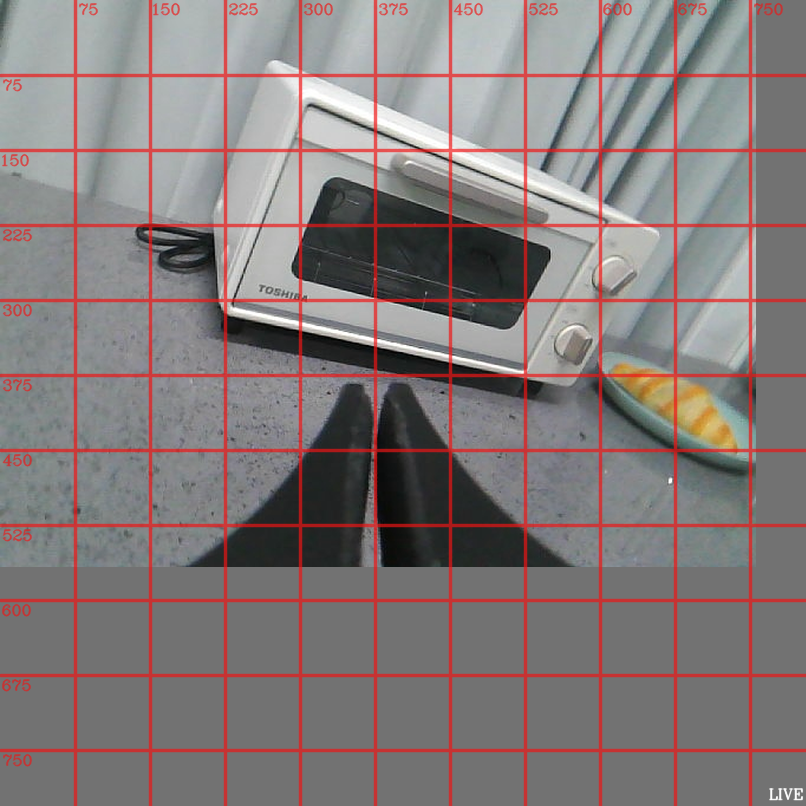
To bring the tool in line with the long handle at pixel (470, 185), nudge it right.
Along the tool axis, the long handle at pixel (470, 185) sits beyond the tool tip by 33.8 centimeters.
